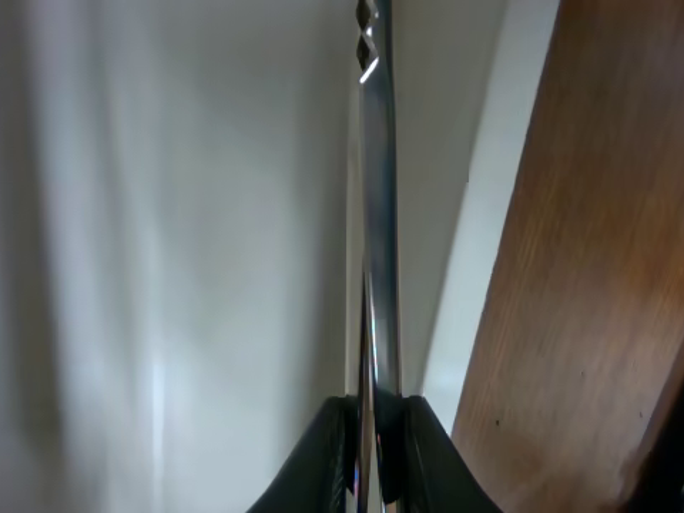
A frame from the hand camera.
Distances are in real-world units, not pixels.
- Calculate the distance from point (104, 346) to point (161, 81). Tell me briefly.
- That's roughly 9.2 cm.
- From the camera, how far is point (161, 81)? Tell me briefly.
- It's roughly 14.2 cm from the lens.
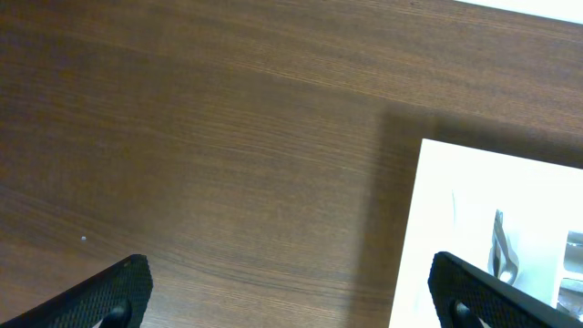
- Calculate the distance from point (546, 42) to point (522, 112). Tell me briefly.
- That's roughly 10.2 cm.
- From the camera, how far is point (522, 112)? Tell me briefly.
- It's roughly 38.6 cm from the lens.
